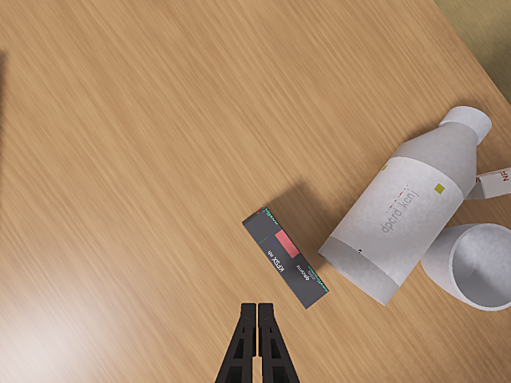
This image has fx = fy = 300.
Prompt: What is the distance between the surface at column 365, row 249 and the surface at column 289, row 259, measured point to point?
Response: 4.8cm.

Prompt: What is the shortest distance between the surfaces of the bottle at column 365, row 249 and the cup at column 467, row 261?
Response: 0.9cm.

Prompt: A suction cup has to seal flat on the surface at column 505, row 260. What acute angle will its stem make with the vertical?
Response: 82°.

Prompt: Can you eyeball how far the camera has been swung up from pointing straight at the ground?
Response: 5°.

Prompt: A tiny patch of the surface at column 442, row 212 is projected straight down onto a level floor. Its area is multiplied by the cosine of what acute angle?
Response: 25°.

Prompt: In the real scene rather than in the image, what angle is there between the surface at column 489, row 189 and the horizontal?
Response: 0°.

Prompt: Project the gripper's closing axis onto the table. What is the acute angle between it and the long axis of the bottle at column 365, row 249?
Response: 51°.

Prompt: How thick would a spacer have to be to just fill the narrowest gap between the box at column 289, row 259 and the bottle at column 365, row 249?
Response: 1.1cm.

